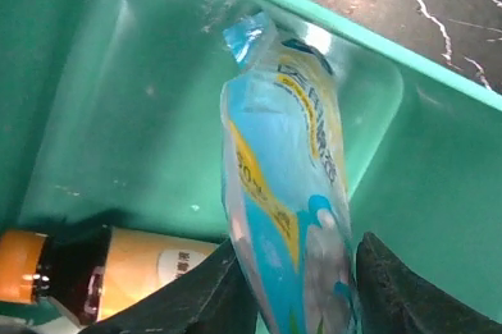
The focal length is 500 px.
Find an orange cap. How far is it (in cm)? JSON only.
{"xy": [13, 266], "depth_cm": 19.4}
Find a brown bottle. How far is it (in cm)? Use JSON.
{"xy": [96, 273], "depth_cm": 19.6}
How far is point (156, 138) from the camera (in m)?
0.221
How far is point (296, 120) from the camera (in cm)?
12.3
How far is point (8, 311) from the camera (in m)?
0.222
